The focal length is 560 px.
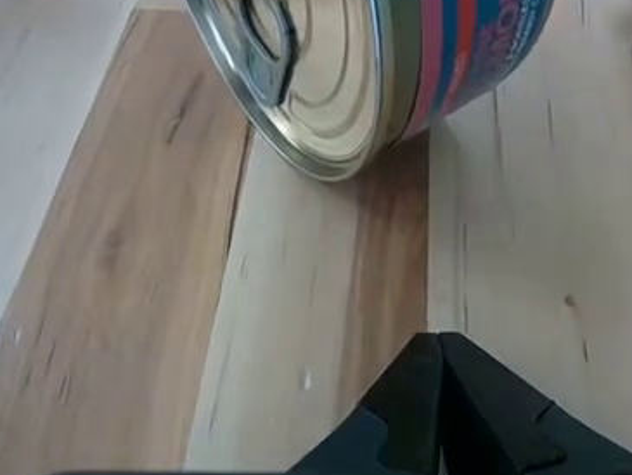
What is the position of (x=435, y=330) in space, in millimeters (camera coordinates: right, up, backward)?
(25, -19, -113)

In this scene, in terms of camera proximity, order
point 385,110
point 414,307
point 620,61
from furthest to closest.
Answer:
point 620,61
point 414,307
point 385,110

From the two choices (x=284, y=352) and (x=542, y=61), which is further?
(x=542, y=61)

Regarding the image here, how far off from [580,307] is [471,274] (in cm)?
2.4

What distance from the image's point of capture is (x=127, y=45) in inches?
6.55

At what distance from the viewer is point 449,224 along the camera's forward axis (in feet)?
0.413

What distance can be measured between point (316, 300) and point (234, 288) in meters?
0.018

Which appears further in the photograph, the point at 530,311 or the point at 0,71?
the point at 0,71

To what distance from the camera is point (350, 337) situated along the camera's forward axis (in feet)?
0.373

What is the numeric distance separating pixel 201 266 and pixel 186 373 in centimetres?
2.4

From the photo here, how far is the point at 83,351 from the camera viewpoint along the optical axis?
0.388 feet

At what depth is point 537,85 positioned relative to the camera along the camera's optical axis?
5.76 inches

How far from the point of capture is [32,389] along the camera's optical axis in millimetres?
115

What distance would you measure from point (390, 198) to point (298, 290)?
31 mm

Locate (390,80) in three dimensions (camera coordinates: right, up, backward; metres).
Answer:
(0.012, 0.025, -0.091)

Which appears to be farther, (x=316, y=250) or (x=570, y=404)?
(x=316, y=250)

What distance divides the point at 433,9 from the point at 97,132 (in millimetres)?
97

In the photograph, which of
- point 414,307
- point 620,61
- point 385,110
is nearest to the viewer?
point 385,110

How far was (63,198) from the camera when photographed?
0.458ft

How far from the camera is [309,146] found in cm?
13.0

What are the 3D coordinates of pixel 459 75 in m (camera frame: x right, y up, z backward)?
(0.025, 0.028, -0.097)

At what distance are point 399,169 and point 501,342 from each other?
0.049 metres

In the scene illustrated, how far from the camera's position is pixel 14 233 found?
0.135 metres
